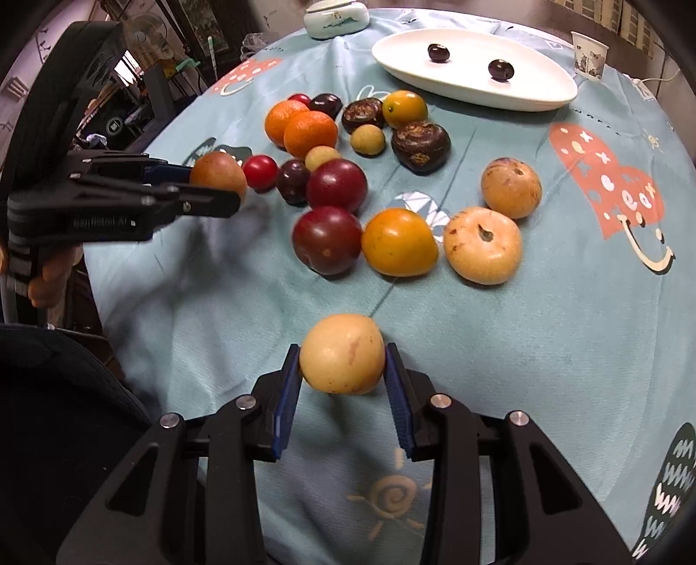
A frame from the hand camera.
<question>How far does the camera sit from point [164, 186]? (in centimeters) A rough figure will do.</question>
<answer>Point [164, 186] sits about 11 centimeters away.</answer>
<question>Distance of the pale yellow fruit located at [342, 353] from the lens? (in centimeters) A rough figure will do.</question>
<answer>About 10 centimeters from the camera.</answer>
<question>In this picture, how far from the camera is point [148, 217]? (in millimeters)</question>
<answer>Maybe 90 millimeters.</answer>
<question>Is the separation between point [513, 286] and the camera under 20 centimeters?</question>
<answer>Yes</answer>
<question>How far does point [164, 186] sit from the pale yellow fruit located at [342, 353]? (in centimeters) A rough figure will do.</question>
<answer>Looks like 12 centimeters.</answer>
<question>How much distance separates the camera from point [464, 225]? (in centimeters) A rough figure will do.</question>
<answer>13 centimeters from the camera.</answer>
